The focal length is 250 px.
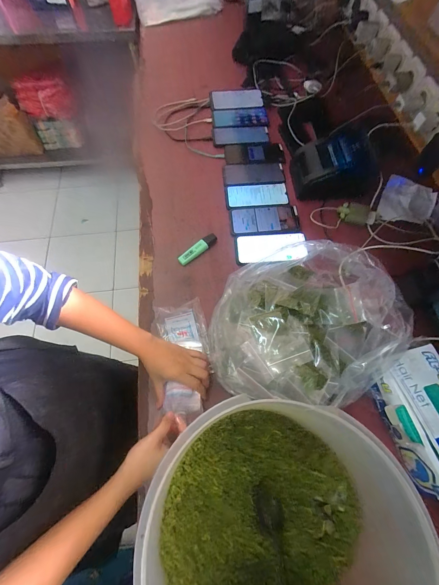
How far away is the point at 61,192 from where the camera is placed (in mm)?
1603

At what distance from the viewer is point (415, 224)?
58.6 centimetres

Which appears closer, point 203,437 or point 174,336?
point 203,437

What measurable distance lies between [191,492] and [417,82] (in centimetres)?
96.6

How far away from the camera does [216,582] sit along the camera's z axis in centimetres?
26.7

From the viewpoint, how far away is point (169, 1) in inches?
35.62

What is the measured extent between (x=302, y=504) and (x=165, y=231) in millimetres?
582

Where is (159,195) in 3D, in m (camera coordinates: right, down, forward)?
(-0.162, -0.262, 0.678)

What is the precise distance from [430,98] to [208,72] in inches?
35.23

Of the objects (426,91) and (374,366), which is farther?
(426,91)

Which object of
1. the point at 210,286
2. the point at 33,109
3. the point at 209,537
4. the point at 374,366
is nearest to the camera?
the point at 209,537

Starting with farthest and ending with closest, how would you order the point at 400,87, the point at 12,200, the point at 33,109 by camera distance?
1. the point at 12,200
2. the point at 33,109
3. the point at 400,87

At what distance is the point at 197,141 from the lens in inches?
28.37

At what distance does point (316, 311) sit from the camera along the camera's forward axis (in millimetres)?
420

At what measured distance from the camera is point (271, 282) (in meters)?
0.454

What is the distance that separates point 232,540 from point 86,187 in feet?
5.981

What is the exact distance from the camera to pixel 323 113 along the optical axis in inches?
28.68

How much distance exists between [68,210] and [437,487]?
190.9cm

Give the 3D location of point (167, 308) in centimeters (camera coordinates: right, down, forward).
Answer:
(-10.9, 3.3, 52.4)

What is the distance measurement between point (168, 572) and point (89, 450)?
8.17 inches

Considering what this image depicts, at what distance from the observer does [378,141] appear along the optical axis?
0.628 metres

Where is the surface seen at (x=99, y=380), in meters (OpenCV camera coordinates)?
(-0.230, 0.168, 0.478)

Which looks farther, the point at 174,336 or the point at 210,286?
the point at 210,286
